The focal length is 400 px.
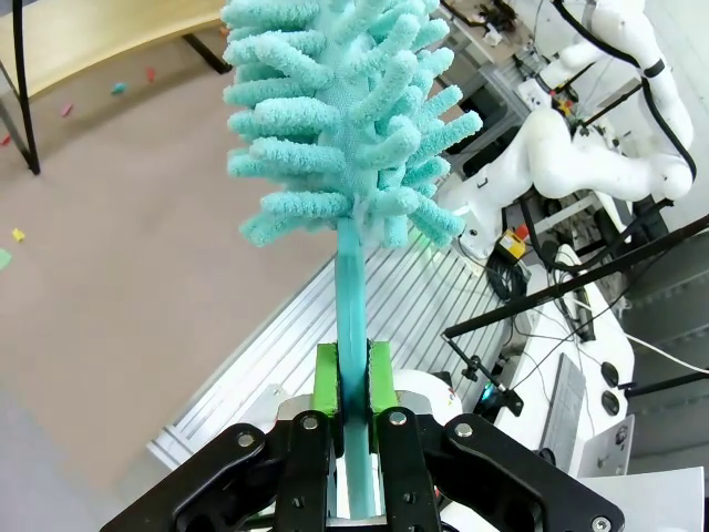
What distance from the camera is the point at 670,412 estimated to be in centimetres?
200.1

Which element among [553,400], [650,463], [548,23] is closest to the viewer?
[553,400]

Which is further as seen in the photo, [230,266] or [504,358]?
[504,358]

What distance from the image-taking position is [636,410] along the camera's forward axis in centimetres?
227.3

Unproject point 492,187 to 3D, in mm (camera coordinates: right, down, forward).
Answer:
(340, -209, 947)

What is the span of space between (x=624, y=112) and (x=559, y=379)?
95.12 inches

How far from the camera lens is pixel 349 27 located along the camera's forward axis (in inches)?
4.09

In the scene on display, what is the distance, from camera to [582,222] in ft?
10.613

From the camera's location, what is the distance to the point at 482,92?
2.343 meters

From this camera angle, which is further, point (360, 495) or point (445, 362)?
point (445, 362)

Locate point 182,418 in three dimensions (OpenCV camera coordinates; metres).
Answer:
(-0.281, 0.237, 0.583)

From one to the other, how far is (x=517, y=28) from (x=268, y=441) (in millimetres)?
2719

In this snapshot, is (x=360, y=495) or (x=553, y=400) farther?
(x=553, y=400)

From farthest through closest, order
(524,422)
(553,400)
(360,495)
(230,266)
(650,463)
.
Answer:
(650,463) > (553,400) > (524,422) > (230,266) > (360,495)

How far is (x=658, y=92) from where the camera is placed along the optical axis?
23.56 inches

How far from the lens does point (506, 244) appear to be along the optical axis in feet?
3.596

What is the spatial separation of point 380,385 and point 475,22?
206.1cm

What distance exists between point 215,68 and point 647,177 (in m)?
0.987

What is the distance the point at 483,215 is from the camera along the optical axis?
1.009 metres

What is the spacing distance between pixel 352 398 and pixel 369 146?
0.270 feet

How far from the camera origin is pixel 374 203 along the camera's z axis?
0.123 metres

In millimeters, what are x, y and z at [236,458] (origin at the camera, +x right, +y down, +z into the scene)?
(-30, 47, 92)

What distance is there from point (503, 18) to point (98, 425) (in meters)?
2.521
